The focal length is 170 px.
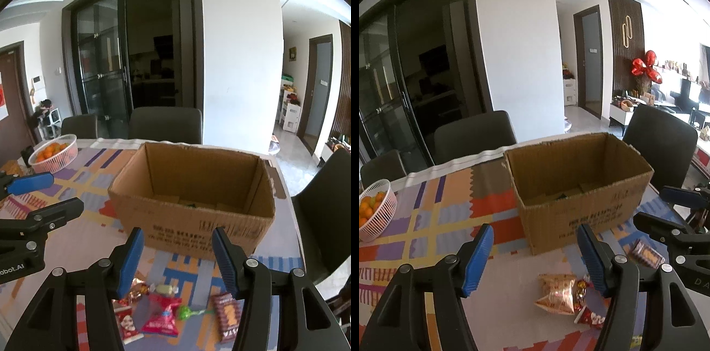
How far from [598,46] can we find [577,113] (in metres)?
1.553

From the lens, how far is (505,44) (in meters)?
0.941

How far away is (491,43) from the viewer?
0.907 metres

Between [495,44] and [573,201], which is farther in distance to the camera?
[495,44]

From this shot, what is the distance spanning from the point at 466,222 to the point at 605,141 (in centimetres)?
37.3

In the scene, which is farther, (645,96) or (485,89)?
(645,96)

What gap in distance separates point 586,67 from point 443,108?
283.7cm

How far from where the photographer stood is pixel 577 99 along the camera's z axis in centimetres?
330.8

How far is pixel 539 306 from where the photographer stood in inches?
7.71

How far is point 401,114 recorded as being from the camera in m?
1.099

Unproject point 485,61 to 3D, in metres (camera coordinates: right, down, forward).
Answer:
(-0.352, -0.840, 0.985)

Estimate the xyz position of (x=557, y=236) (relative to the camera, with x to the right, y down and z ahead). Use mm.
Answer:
(38, 100, 263)

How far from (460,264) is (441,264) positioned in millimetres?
10

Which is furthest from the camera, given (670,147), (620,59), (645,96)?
(645,96)

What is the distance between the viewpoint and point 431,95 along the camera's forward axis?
2.304 meters

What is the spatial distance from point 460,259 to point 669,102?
158.37 inches

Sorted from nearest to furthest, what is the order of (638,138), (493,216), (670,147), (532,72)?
1. (493,216)
2. (670,147)
3. (638,138)
4. (532,72)

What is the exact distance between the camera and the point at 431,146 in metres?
1.445

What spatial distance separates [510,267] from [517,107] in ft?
4.051

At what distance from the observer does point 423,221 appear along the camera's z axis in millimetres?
380

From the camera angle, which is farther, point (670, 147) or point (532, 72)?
point (532, 72)

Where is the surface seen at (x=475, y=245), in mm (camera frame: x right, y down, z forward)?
(-35, 41, 89)

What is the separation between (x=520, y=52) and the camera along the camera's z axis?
100.7 cm
